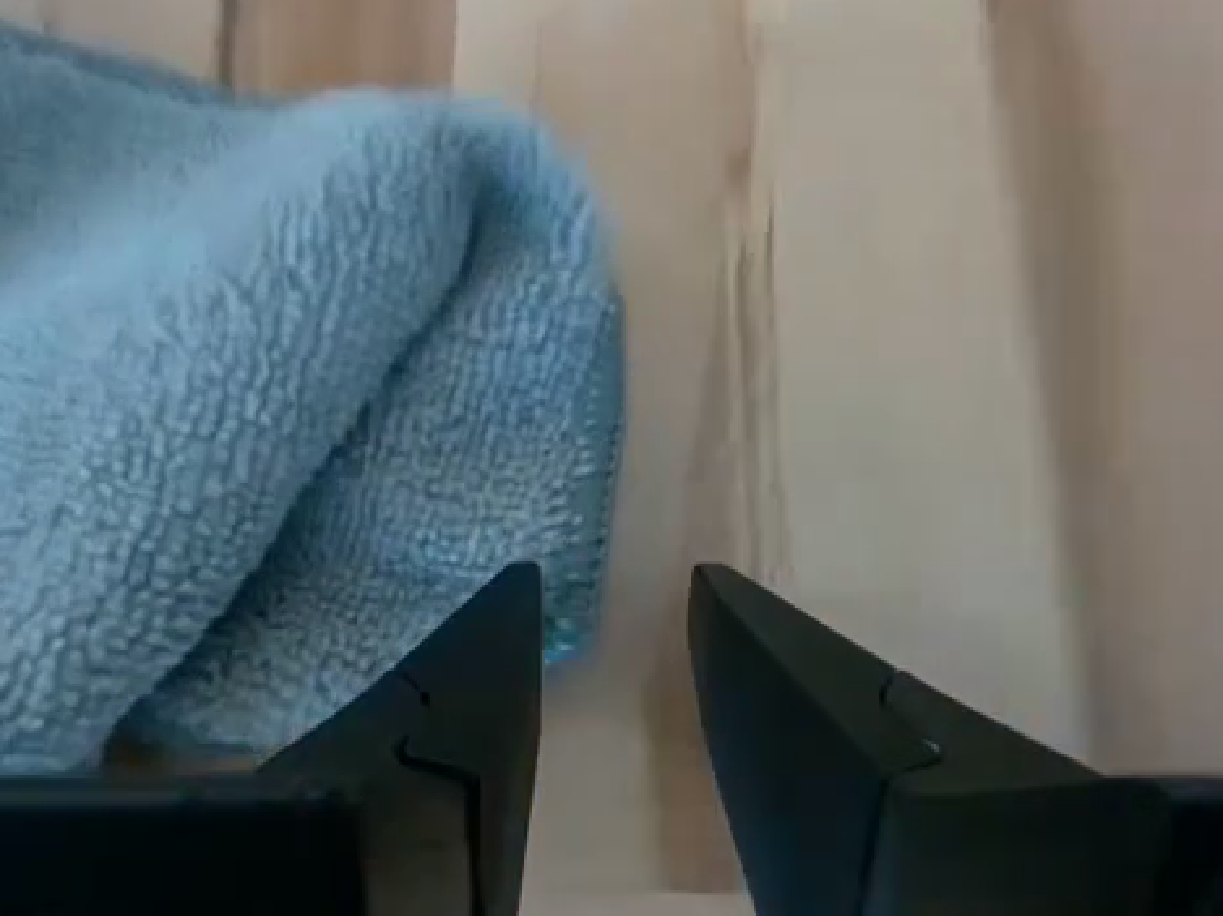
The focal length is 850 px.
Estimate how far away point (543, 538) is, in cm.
11.4
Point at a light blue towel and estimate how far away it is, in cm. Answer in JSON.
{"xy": [165, 343], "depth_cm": 11.2}
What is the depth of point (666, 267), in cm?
12.9
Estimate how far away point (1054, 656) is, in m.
0.111
